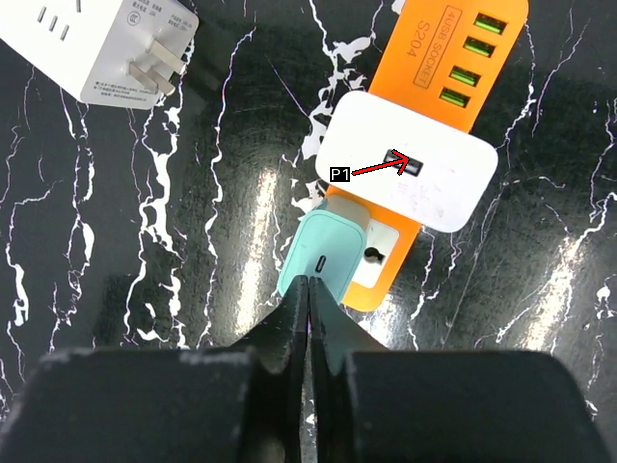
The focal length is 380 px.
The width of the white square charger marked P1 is 3 cm.
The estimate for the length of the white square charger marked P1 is 5 cm.
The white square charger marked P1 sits 12 cm from the camera.
